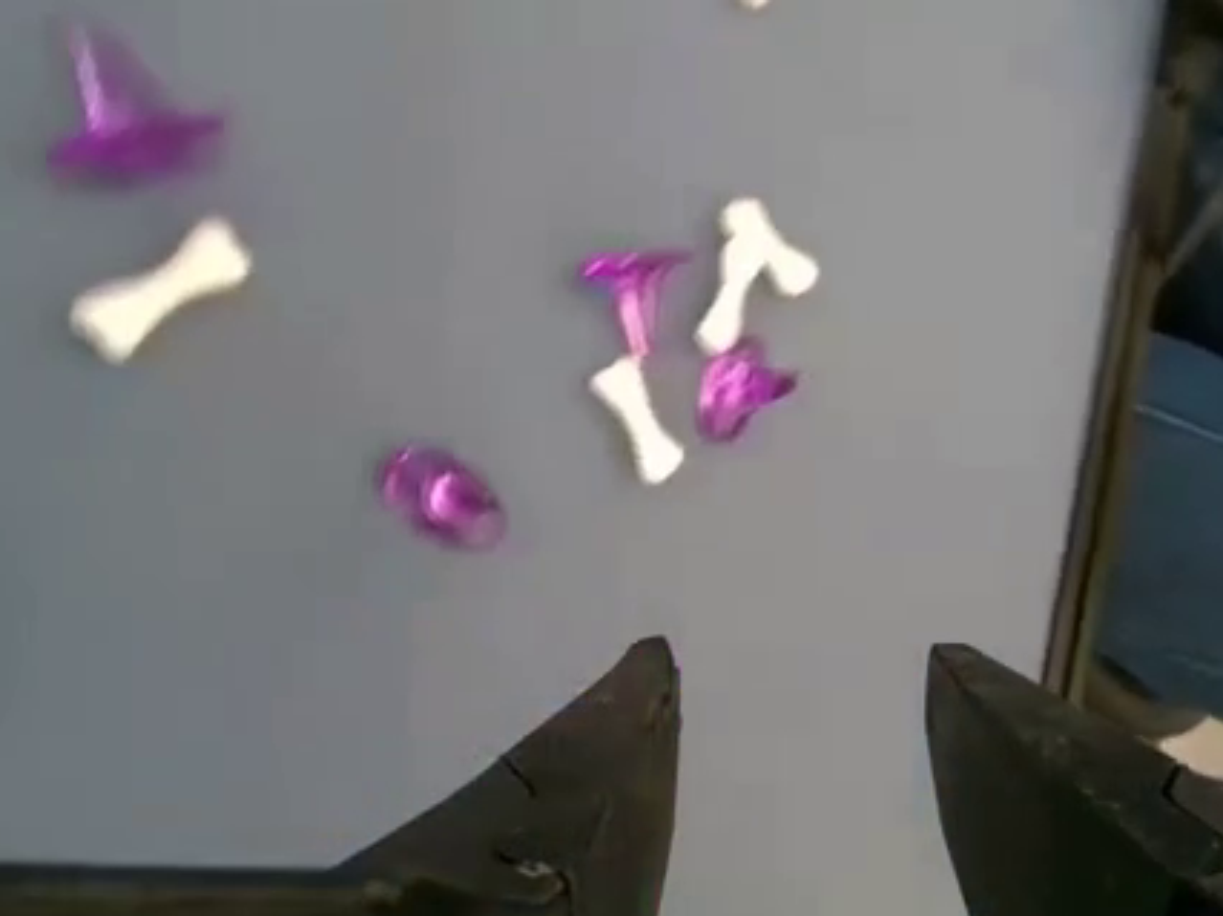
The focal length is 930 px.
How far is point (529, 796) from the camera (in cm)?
6.7
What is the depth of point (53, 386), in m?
0.130
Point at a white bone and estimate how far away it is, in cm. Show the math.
Pixel: (119, 311)
Edge pixels: (86, 340), (236, 239)
Size in the image = sqrt((236 - 86)**2 + (340 - 239)**2) = 181 px
Actual size ~ 2.5 cm
Depth = focal length * actual size / size in the image = 930 * 2.5 / 181 = 12.8 cm
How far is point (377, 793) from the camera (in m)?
0.162
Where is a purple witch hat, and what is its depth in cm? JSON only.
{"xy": [139, 142], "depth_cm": 13.2}
